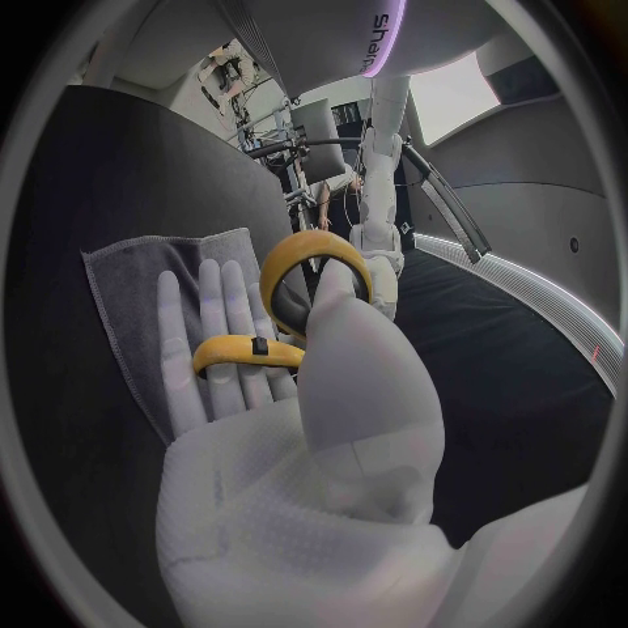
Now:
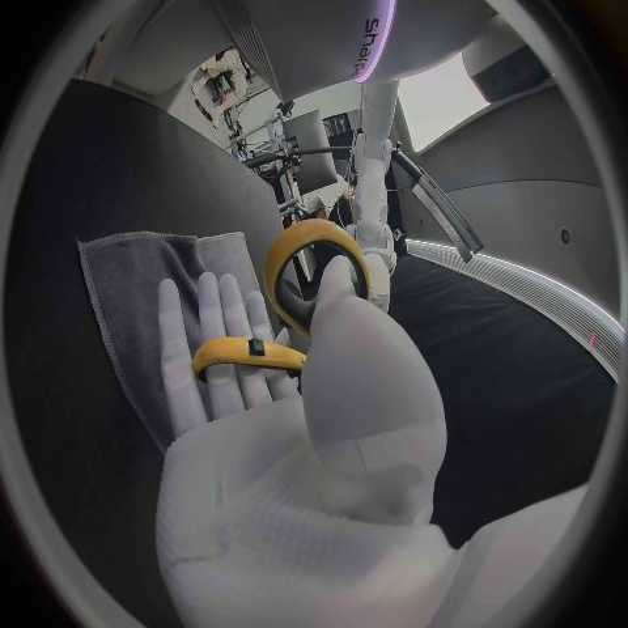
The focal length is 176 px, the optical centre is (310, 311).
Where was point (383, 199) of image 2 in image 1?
[392, 198]
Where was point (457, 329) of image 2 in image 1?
[461, 328]
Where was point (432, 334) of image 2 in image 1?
[436, 332]
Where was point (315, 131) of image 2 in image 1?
[324, 120]
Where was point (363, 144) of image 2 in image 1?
[372, 139]
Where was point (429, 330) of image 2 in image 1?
[433, 328]
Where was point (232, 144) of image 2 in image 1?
[239, 132]
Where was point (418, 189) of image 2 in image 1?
[427, 185]
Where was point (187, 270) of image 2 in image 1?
[191, 271]
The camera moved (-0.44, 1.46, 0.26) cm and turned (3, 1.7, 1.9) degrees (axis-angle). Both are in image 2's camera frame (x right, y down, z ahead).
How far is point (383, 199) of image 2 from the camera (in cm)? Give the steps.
Same point in image 1: (392, 198)
Lens distortion: too large to triangulate
Estimated depth ~ 38.9 cm
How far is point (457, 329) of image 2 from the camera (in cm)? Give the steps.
Same point in image 1: (461, 328)
Lens distortion: too large to triangulate
Estimated depth ~ 96.2 cm
